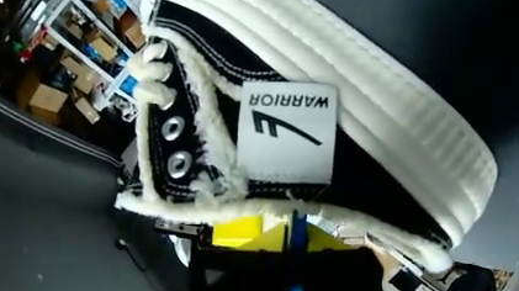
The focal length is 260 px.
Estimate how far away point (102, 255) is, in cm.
266.3
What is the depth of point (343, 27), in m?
0.096
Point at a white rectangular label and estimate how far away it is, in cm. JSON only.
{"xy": [287, 118], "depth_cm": 9.2}
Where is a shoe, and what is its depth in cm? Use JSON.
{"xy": [227, 25], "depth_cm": 10.4}
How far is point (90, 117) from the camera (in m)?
2.547
